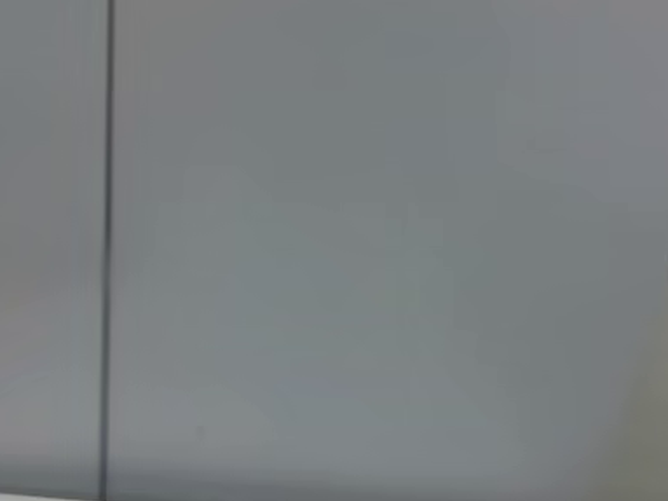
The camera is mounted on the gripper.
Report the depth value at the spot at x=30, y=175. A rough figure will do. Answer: 0.69 m from the camera.
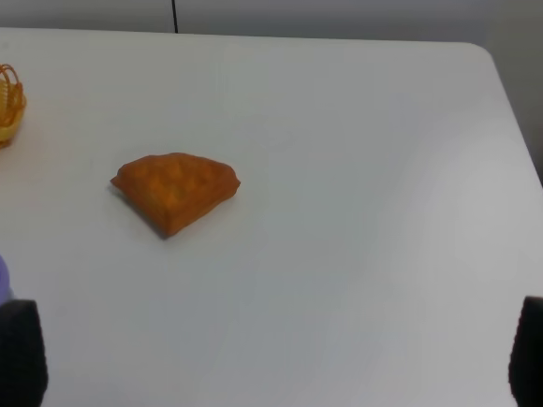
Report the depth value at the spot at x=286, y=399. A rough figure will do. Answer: 0.41 m from the camera.
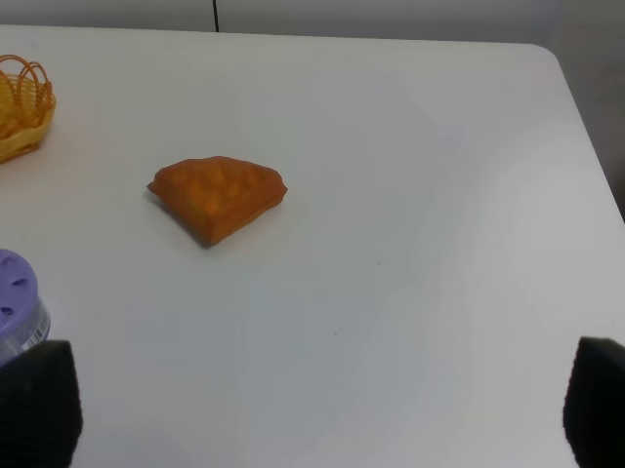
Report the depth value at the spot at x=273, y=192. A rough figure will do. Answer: 0.50 m from the camera.
